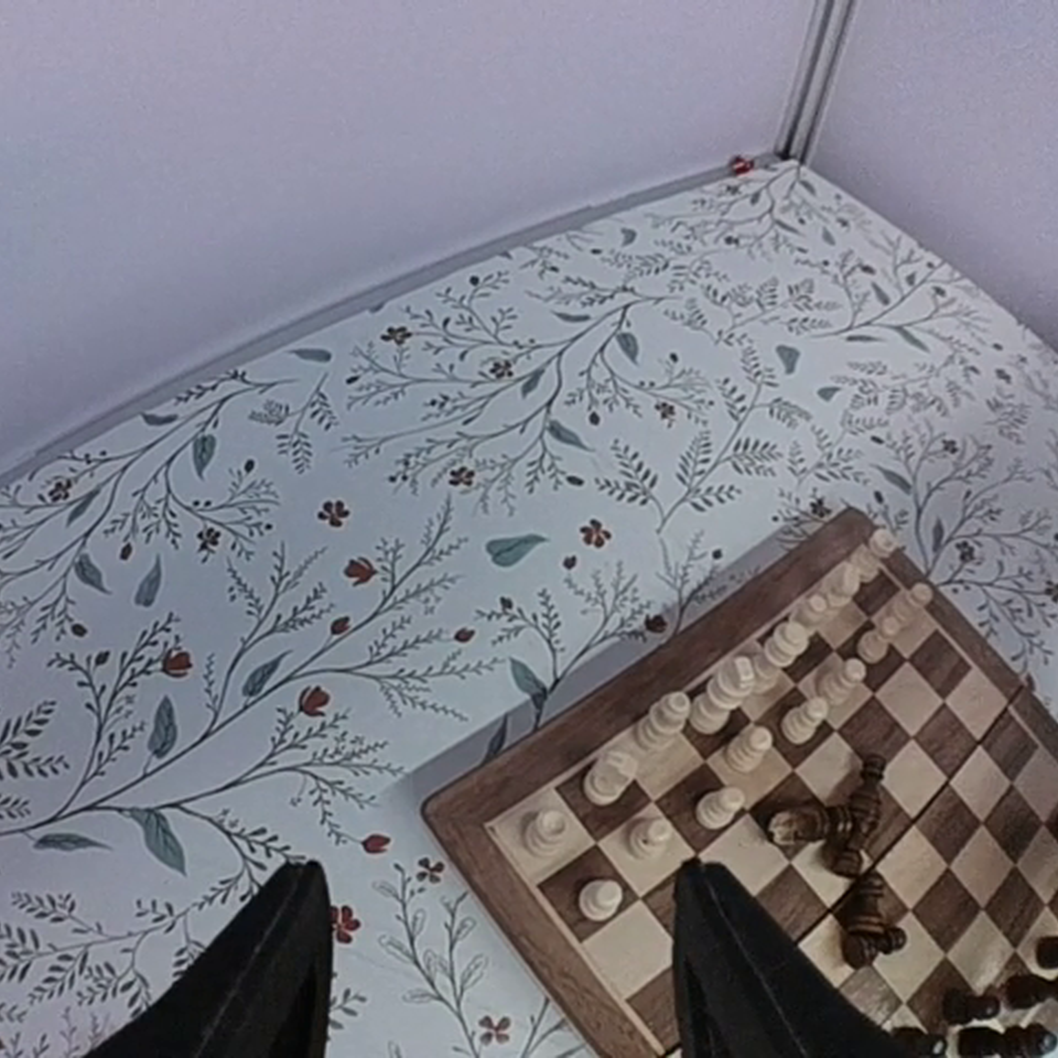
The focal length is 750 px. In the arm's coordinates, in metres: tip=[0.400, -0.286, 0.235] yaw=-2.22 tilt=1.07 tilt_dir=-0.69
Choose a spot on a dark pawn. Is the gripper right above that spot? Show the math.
Dark pawn: pixel (964, 1008)
Spot straight below the gripper: (466, 957)
Error right in the image ~ 0.211 m
Error up in the image ~ -0.048 m
Image right, in the arm's axes = (cos(yaw), sin(yaw)) = (cos(-2.22), sin(-2.22)) = (-0.605, -0.797)
Image up, in the arm's axes = (-sin(yaw), cos(yaw)) = (0.797, -0.605)
Move = error right * image right + error up * image up = 0.211 * (-0.605, -0.797) + (-0.048) * (0.797, -0.605) = (-0.166, -0.139) m
Target = tip + move = (0.400, -0.286) + (-0.166, -0.139) = (0.234, -0.425) m
Length of the move = sqrt((-0.166)**2 + (-0.139)**2) = 0.217 m
Lined up (within 0.02 m)? 0.217 >= 0.02, so no
